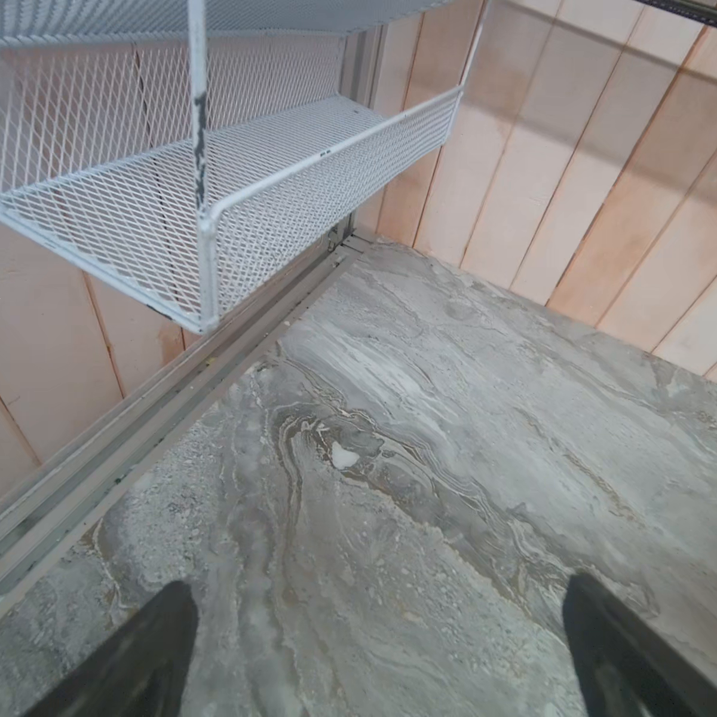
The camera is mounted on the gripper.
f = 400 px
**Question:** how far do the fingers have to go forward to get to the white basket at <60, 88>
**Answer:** 14.3 cm

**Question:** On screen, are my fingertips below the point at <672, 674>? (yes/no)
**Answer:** no

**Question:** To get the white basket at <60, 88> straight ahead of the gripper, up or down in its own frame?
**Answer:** up

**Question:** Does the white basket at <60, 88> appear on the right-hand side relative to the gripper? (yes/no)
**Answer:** no

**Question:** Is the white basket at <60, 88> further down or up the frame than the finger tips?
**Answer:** up

